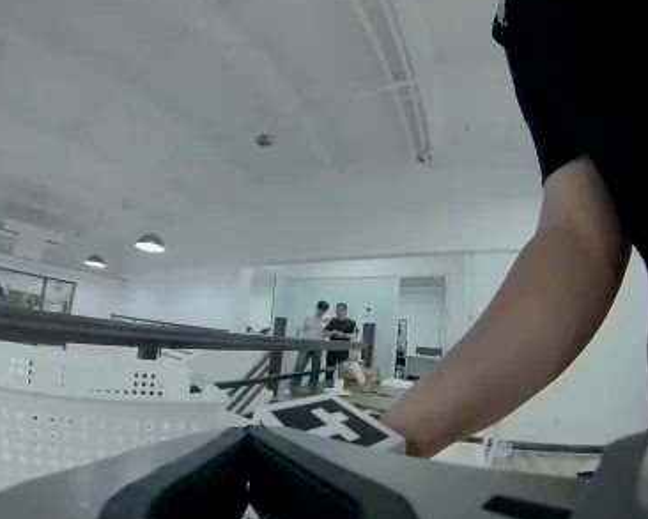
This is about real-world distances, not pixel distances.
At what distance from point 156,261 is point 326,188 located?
4093 millimetres

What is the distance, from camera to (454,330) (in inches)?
184.43

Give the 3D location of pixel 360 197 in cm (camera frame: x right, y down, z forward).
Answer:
(53.1, -88.2, 394.4)

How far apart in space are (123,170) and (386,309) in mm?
5378

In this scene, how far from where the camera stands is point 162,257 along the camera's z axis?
17.028 ft

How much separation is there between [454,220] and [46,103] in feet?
17.712

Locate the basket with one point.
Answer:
(23, 410)

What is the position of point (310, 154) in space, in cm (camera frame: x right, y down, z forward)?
(-14.7, -153.7, 390.9)

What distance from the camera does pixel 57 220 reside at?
4.356m

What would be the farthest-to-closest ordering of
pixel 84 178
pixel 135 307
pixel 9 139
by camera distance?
pixel 135 307 > pixel 84 178 > pixel 9 139

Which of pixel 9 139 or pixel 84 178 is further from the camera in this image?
pixel 84 178

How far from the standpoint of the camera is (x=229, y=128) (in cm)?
324.7

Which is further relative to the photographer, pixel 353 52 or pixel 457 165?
pixel 457 165

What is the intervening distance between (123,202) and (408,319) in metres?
6.615

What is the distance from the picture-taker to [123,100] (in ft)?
7.896

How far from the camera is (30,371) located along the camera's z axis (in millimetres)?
233

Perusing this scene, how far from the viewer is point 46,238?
361.2cm

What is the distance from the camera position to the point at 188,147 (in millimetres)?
3467
